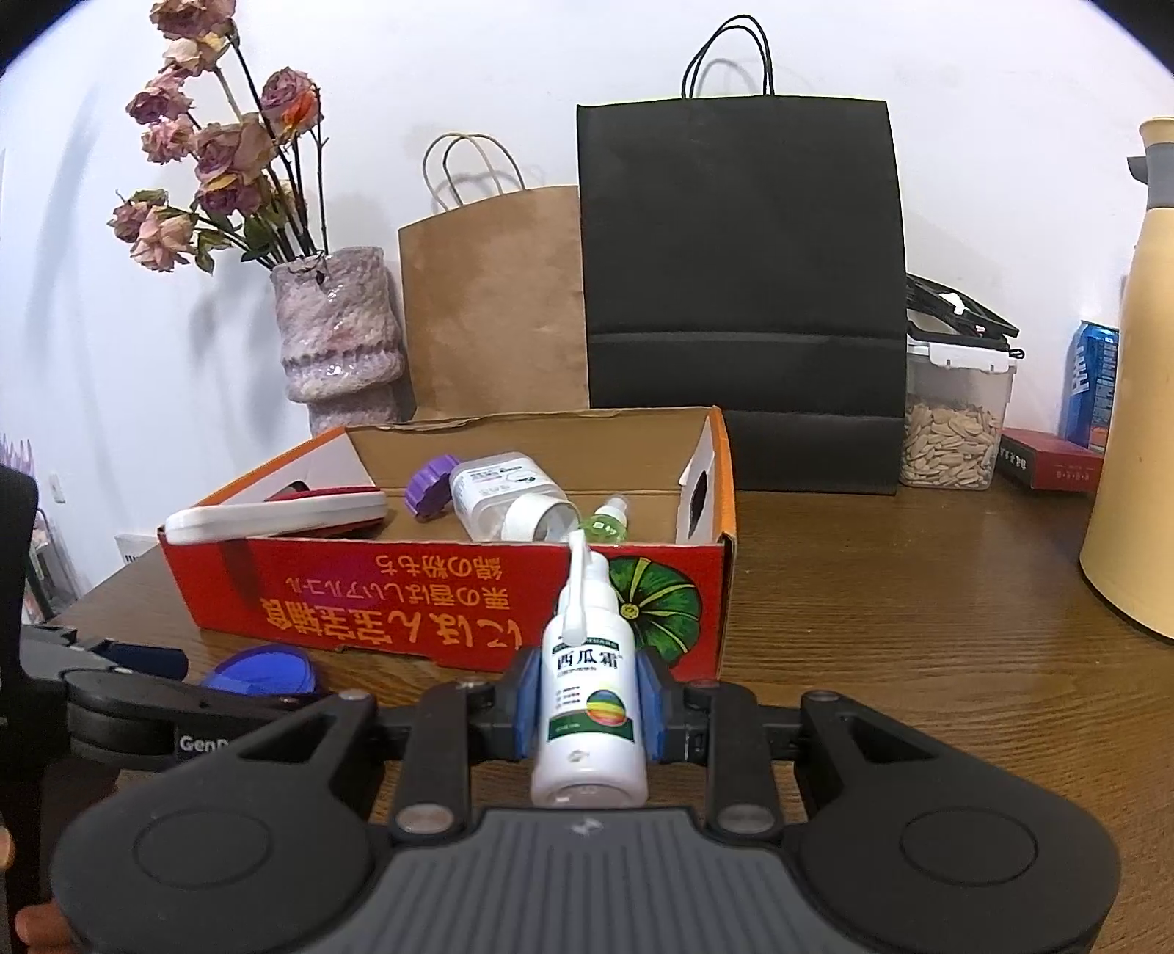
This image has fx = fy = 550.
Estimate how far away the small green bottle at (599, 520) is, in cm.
34.2
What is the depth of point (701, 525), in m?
0.26
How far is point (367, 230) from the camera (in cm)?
51.5
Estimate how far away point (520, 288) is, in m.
0.45
